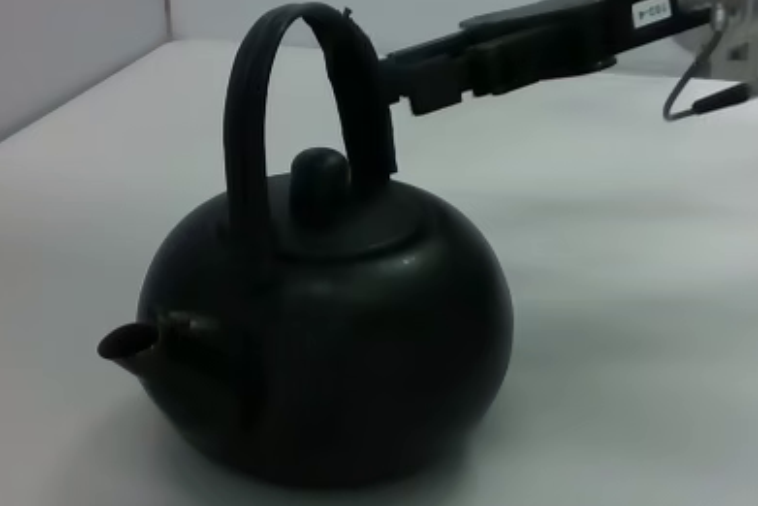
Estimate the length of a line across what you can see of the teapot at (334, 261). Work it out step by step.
Real size ~ 11.7 cm
Edges: (206, 201), (511, 345)
Size in pixels = sqrt((511 - 206)**2 + (345 - 201)**2) = 337 px
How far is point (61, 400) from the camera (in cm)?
46.6
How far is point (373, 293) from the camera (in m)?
0.373
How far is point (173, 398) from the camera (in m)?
0.361
